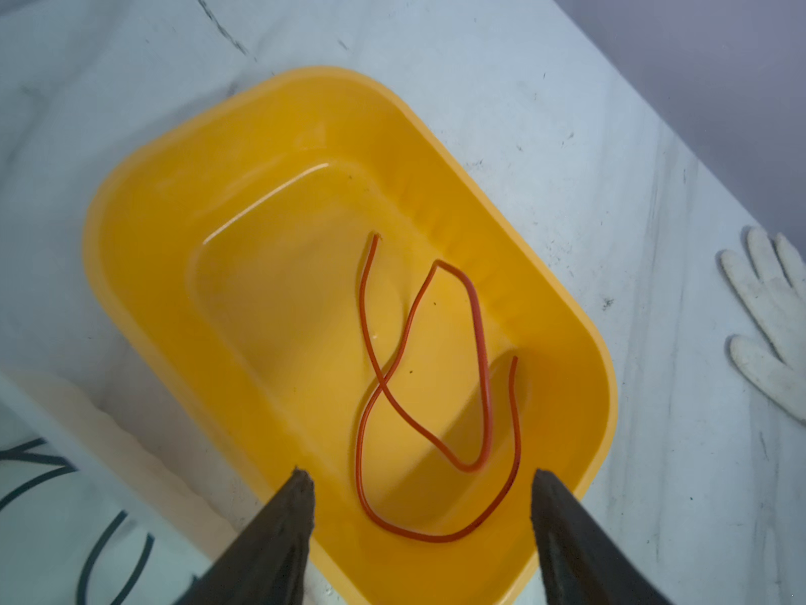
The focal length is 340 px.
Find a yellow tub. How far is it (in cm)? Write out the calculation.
Pixel: (161, 210)
Endpoints: (226, 455), (506, 220)
Span in the image = √((506 - 226)² + (455 - 220)²) = 366 px
Actual span ≈ 16.2 cm
Depth = focal length × actual span / span in the image = 340 × 16.2 / 366 = 15.0 cm
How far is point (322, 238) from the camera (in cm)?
22.2
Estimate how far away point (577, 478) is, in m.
0.165
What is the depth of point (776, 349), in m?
0.297
